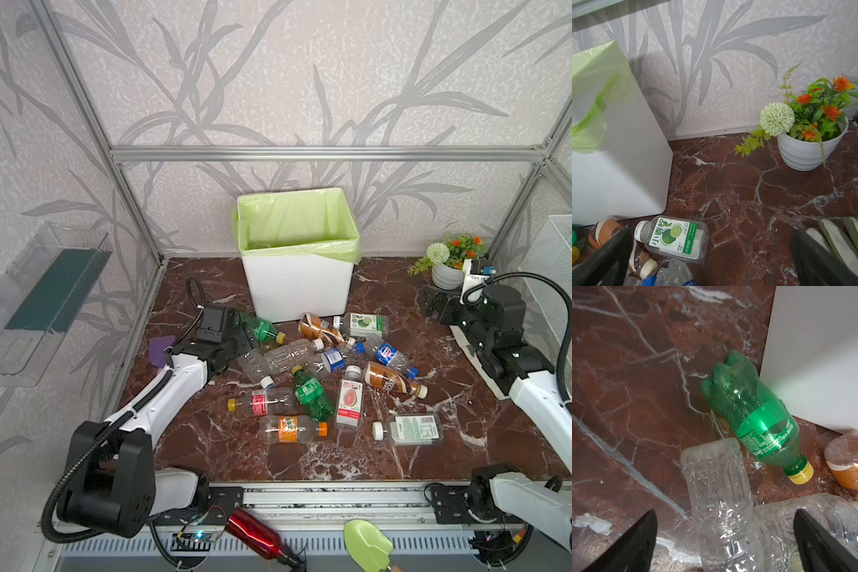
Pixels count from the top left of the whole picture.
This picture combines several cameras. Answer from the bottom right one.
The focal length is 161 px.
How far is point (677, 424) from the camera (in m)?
0.187
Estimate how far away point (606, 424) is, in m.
0.165
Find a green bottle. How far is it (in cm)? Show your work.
Location: (755, 417)
Endpoints: (715, 365), (806, 481)
Span in the image = √((806 − 715)² + (481 − 365)²) = 147 px
True span ≈ 15.7 cm
Depth = focal length × true span ÷ span in the image = 161 × 15.7 ÷ 147 = 17.2 cm
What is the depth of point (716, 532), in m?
0.137
